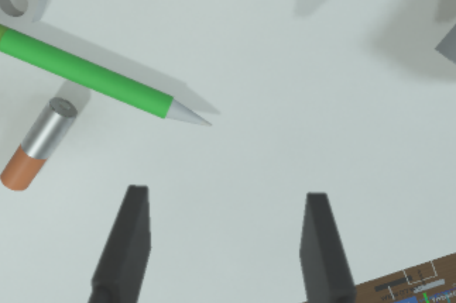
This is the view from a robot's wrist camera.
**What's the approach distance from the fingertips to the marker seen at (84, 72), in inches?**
2.8 in.

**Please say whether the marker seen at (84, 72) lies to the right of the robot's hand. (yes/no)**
No.

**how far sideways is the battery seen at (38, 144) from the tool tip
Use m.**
Left: 0.088 m.

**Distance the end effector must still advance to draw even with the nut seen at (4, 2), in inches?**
3.0 in.

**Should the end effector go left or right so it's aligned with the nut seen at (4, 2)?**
Left.

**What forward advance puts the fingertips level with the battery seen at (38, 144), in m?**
0.065 m.

